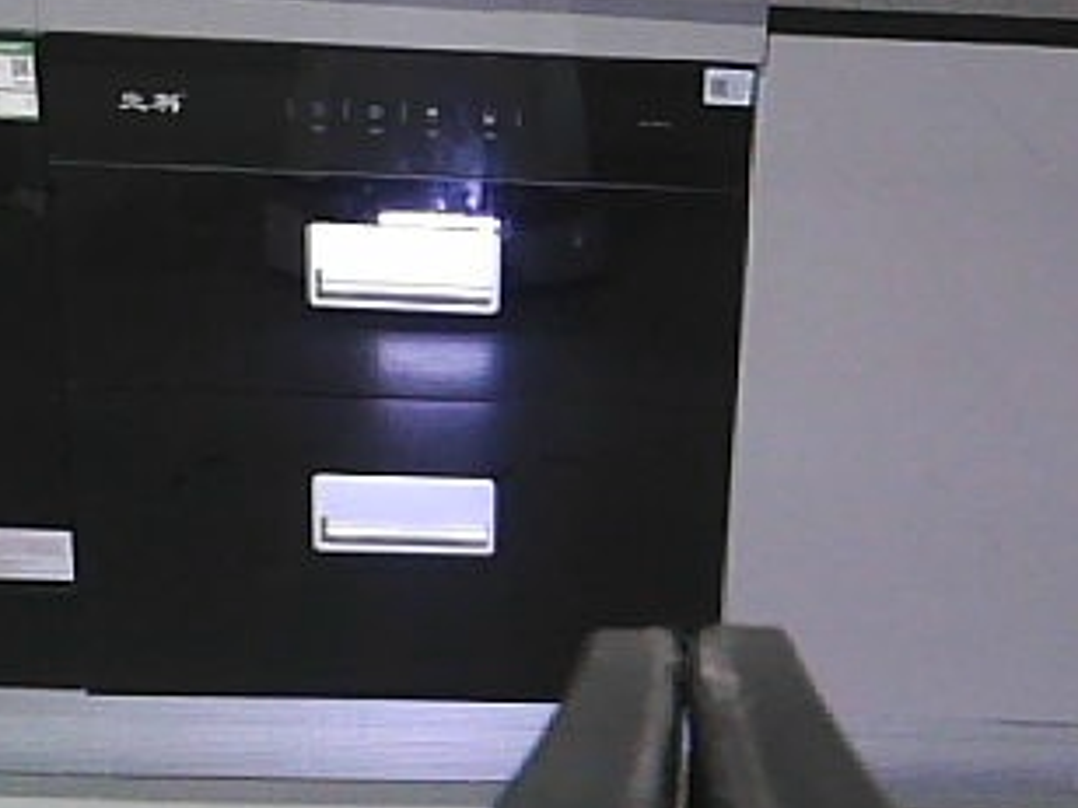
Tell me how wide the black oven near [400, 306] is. 1.9 ft
